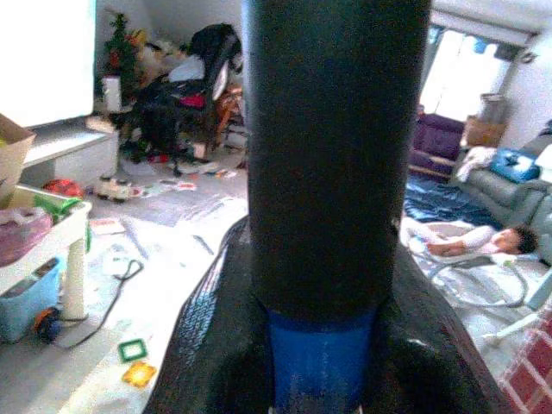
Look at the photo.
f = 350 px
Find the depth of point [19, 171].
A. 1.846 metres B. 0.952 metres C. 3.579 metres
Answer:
B. 0.952 metres
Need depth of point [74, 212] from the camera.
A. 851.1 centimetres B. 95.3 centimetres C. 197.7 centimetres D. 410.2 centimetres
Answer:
B. 95.3 centimetres
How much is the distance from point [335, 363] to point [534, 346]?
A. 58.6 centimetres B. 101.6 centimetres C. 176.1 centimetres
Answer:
A. 58.6 centimetres
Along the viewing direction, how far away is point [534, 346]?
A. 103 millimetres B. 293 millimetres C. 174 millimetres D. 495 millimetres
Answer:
D. 495 millimetres
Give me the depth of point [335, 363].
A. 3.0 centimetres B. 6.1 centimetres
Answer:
B. 6.1 centimetres
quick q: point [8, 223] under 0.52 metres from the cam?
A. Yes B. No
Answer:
B. No
